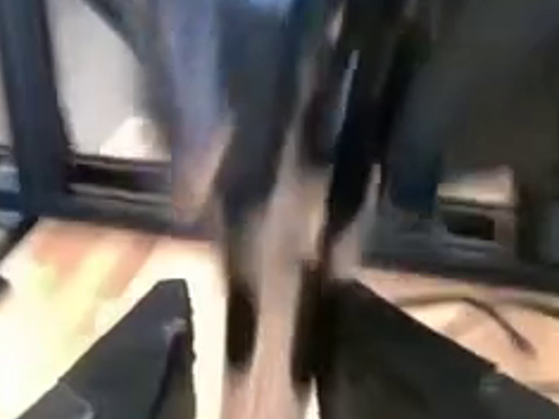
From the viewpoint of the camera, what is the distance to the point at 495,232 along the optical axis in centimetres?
53.9

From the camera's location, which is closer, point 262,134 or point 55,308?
point 262,134

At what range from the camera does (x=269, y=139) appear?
7.5 centimetres

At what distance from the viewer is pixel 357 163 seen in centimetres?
7.8

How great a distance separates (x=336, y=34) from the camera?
0.071 meters

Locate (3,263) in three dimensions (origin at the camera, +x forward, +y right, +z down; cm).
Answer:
(52.9, -19.6, 3.8)

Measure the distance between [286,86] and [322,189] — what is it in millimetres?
11

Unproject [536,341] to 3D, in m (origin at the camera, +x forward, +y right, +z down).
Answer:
(0.475, 0.146, 0.076)

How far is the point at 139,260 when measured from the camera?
0.538 m

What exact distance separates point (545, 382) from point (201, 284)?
213 millimetres

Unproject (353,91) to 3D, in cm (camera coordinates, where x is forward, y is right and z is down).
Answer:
(7.4, 0.7, -1.1)

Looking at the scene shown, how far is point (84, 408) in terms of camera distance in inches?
2.63

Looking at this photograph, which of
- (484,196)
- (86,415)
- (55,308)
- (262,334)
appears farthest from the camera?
(484,196)

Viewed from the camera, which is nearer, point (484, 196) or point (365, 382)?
point (365, 382)

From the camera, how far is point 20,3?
499mm

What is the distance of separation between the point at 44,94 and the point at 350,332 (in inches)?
19.27

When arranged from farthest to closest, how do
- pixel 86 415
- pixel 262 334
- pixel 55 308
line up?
pixel 55 308 → pixel 262 334 → pixel 86 415

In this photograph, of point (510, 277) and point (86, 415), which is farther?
point (510, 277)

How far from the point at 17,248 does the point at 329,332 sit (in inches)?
19.41

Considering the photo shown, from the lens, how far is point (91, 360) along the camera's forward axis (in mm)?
77

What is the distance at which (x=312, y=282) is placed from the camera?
0.084m
